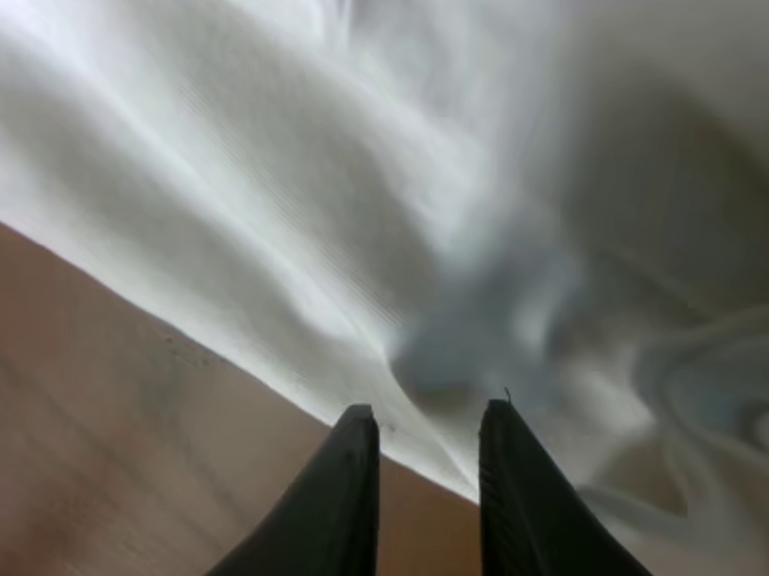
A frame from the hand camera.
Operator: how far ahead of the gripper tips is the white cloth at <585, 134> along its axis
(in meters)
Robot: roughly 0.011 meters
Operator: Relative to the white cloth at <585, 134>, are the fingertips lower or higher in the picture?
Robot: lower
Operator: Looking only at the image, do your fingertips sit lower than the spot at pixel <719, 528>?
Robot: no
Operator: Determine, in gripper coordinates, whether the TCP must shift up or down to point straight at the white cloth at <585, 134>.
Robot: up
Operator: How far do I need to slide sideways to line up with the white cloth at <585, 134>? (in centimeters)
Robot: right: 2.1 centimeters
